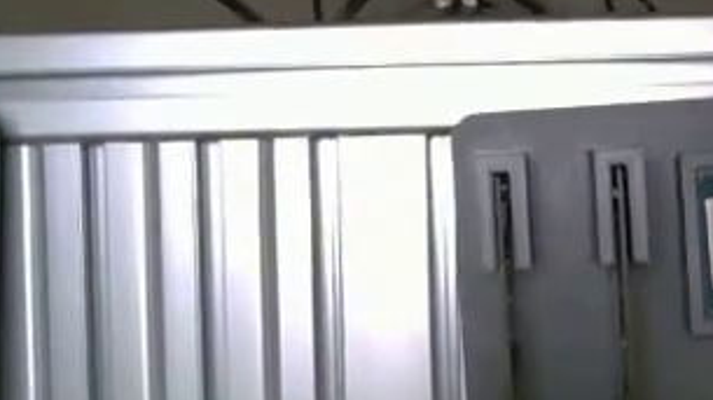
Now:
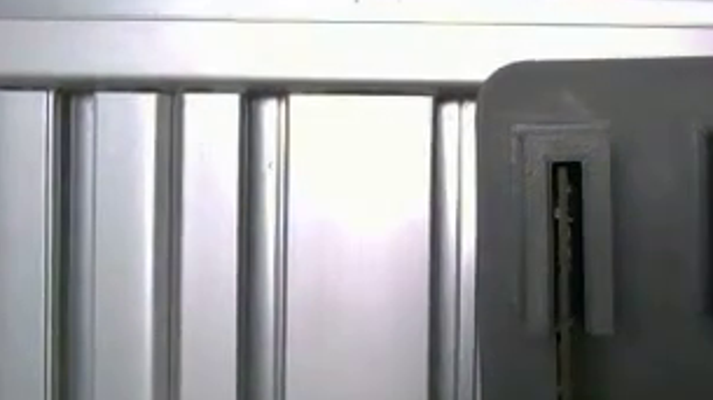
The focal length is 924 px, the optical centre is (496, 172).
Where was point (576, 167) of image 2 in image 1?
[506, 174]
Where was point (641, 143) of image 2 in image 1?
[549, 158]
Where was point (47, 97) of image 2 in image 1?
[191, 145]
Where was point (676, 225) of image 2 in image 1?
[571, 206]
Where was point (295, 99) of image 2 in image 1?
[342, 138]
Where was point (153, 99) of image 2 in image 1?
[255, 143]
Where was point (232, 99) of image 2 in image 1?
[303, 141]
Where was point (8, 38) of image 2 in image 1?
[166, 109]
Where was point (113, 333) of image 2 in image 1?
[236, 285]
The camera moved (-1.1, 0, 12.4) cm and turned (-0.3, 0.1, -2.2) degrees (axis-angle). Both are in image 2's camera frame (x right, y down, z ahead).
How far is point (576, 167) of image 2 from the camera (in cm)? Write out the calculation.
In image 1: (506, 174)
Lens distortion: small
With the camera's turn undone = (506, 174) rotated by (0.3, -0.1, 2.2) degrees = (504, 170)
Disparity in x = 504 − 576 = -72 px
Pixels from centre = 504 − 496 = 8 px
Depth = (focal length × move right − pixels from centre × move ahead) / disparity = (924 × (-1.1) − 8 × 12.4) / (-72) = (-1016.4 − 99.2) / (-72) = -1115.6 / (-72) = 15.5 cm
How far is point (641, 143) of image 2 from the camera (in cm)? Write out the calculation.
In image 1: (549, 158)
Lens distortion: small
With the camera's turn undone = (549, 158) rotated by (0.3, -0.1, 2.2) degrees = (548, 155)
Disparity in x = 548 − 641 = -93 px
Pixels from centre = 548 − 496 = 52 px
Depth = (focal length × move right − pixels from centre × move ahead) / disparity = (924 × (-1.1) − 52 × 12.4) / (-93) = (-1016.4 − 644.8) / (-93) = -1661.2 / (-93) = 17.9 cm
